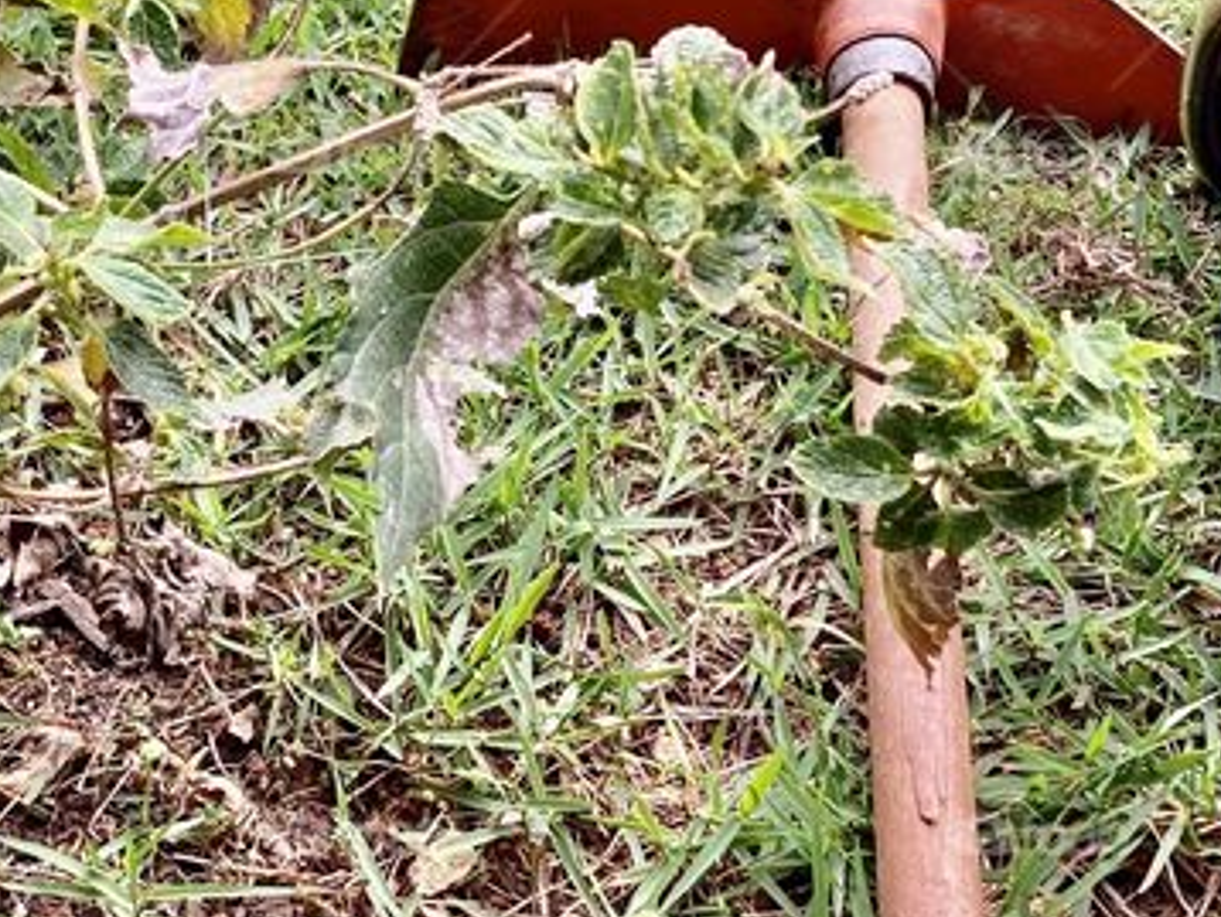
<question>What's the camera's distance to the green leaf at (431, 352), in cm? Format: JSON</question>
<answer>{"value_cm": 50.3}</answer>
